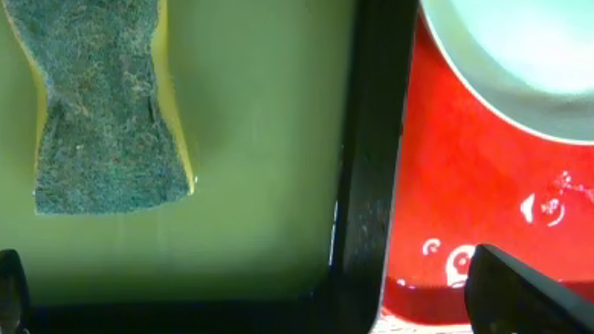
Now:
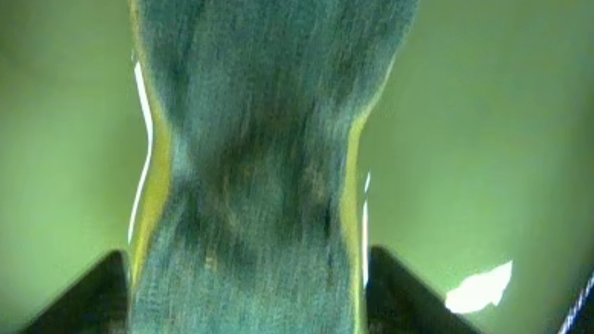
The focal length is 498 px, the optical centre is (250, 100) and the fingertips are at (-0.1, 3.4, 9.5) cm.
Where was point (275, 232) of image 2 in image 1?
[112, 112]
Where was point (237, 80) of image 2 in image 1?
[69, 23]
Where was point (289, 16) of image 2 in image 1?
out of view
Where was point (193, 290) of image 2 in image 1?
[73, 173]
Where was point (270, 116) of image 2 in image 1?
[91, 40]
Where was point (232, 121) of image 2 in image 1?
[72, 50]
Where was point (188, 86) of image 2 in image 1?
[42, 35]
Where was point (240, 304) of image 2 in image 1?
[103, 170]
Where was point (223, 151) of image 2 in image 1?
[71, 72]
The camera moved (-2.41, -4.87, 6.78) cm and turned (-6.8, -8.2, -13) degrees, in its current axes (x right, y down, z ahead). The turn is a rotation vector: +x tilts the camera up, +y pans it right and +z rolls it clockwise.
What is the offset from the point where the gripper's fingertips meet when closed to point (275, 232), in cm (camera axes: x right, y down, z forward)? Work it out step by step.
In image 1: (112, 112)
Lens distortion: small
With the camera's turn undone = (112, 112) rotated by (6.8, 8.2, 13) degrees = (192, 31)
Disparity in y = 31 − 232 = -201 px
Pixels from centre = 31 − 100 = -69 px
Depth = (focal length × move down − pixels from centre × move ahead) / disparity = (498 × (-4.87) − (-69) × 6.78) / (-201) = (-2425.26 − (-467.82)) / (-201) = -1957.44 / (-201) = 9.7 cm
Right of the camera = (x − centre x) × depth / focal length = (275 − 250) × 9.7 / 498 = 0.5 cm
Down from the camera = (y − centre y) × depth / focal length = (232 − 100) × 9.7 / 498 = 2.6 cm
From the fingertips = (right, down, depth) − fingertips = (0.5, 2.6, 9.7) − (-0.1, 3.4, 9.5) = (0.6, -0.8, 0.2) cm
Between the fingers? maybe
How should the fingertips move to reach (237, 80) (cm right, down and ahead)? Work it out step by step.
In image 1: (69, 23)
Lens distortion: small
With the camera's turn undone = (69, 23) rotated by (6.8, 8.2, 13) degrees = (170, -65)
Disparity in y = -65 − 80 = -145 px
Pixels from centre = -65 − 100 = -165 px
Depth = (focal length × move down − pixels from centre × move ahead) / disparity = (498 × (-4.87) − (-165) × 6.78) / (-145) = (-2425.26 − (-1118.7)) / (-145) = -1306.56 / (-145) = 9.0 cm
Right of the camera = (x − centre x) × depth / focal length = (237 − 250) × 9.0 / 498 = -0.2 cm
Down from the camera = (y − centre y) × depth / focal length = (80 − 100) × 9.0 / 498 = -0.4 cm
From the fingertips = (right, down, depth) − fingertips = (-0.2, -0.4, 9.0) − (-0.1, 3.4, 9.5) = (-0.1, -3.8, -0.5) cm
Between the fingers? no
